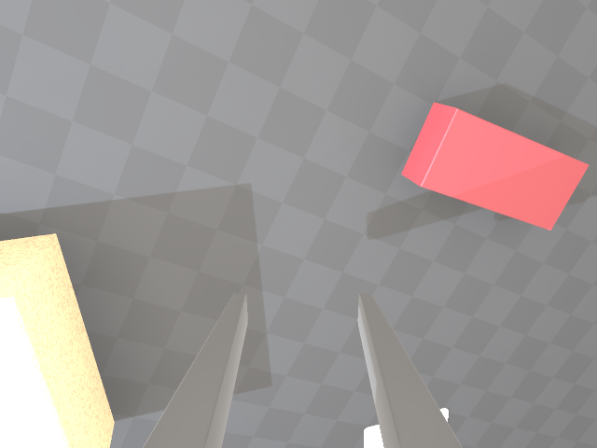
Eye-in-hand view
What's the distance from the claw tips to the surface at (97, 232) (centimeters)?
8.7
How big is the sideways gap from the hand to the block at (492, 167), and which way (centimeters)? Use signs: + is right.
7.9
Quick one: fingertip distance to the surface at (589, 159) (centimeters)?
16.5
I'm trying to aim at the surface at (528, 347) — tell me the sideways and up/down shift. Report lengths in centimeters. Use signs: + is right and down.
[13.4, 7.4]
